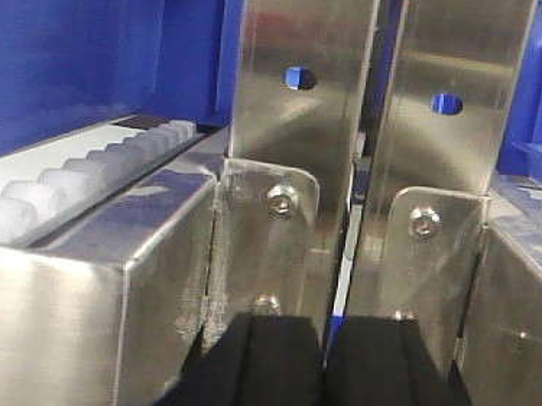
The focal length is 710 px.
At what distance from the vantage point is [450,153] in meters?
0.230

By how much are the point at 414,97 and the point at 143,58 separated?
0.375 meters

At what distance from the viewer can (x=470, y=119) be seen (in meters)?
0.243

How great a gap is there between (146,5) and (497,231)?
38.3 centimetres

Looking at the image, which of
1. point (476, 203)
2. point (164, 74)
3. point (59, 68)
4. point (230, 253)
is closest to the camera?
point (476, 203)

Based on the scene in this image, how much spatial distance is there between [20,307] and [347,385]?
98 millimetres

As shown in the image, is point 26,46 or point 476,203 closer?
point 476,203

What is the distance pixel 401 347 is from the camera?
0.331ft

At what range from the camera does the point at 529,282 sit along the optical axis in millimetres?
204

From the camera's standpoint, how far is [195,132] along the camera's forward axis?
44.6cm

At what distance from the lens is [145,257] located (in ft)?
0.570

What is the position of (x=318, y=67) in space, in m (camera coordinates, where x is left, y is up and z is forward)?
(-0.017, 0.049, 0.257)

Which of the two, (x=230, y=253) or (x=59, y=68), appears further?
(x=59, y=68)

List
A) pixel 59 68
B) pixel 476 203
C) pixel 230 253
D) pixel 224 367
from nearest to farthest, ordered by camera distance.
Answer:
pixel 224 367 → pixel 476 203 → pixel 230 253 → pixel 59 68

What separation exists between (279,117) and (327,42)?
33 mm

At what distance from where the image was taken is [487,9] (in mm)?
241

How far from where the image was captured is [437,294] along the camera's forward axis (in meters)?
0.262

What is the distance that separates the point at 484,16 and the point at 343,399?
18.8 cm

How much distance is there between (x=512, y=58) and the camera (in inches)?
9.91

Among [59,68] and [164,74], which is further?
[164,74]

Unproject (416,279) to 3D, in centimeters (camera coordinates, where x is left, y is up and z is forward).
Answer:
(-4.9, -2.6, 23.8)

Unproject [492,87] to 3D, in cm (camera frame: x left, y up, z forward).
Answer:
(-7.7, 4.0, 24.6)

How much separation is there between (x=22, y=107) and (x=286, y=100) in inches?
6.20
